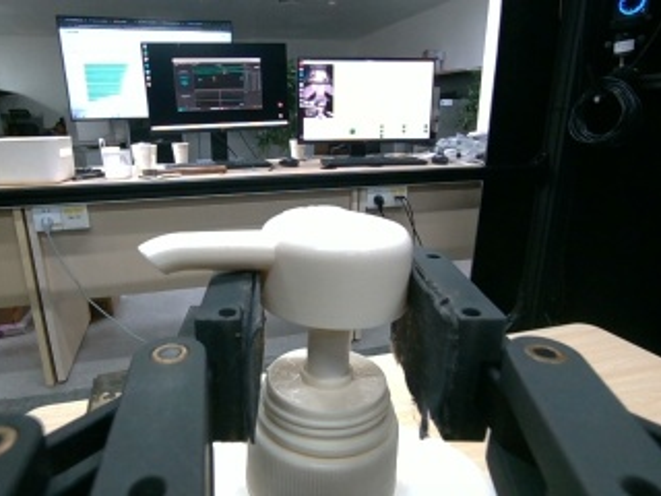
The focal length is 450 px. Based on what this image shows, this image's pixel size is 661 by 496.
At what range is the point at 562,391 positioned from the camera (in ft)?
0.211

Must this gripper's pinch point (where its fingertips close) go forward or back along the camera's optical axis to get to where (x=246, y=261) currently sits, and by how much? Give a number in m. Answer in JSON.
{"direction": "back", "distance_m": 0.024}

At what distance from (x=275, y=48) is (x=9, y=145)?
1.054 metres

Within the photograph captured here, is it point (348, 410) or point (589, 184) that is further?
point (589, 184)

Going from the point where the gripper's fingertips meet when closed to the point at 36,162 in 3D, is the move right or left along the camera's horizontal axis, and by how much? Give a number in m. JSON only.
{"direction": "left", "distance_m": 0.947}

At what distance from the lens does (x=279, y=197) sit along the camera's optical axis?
161.3cm

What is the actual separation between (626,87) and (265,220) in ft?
3.652

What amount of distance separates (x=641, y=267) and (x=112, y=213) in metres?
1.590

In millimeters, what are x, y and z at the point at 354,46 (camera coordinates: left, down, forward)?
(-300, -2641, 5912)

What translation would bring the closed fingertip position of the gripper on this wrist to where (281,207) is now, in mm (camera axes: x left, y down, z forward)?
(180, -154, 1513)

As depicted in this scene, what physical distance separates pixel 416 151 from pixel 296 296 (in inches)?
79.74

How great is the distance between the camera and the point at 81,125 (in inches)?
136.12

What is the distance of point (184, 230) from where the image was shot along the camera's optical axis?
1559mm

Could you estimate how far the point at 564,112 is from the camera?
130.2 cm

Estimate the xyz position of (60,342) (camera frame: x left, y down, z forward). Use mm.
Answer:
(1000, 350, 1577)

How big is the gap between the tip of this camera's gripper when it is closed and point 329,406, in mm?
32

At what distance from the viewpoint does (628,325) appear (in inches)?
51.19

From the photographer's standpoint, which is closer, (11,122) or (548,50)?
(548,50)

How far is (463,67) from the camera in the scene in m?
4.805

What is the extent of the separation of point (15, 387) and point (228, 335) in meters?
1.953

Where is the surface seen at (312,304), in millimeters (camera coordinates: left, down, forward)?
(4, 11, 89)

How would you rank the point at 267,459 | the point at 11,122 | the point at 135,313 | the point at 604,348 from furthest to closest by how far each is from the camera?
the point at 11,122
the point at 135,313
the point at 604,348
the point at 267,459

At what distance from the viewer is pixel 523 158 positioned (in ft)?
4.549

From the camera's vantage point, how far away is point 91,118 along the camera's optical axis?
3413mm

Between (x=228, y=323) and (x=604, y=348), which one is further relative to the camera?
(x=604, y=348)

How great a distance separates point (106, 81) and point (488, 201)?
10.395ft

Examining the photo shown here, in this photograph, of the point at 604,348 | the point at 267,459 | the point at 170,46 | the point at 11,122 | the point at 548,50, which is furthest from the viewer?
the point at 11,122
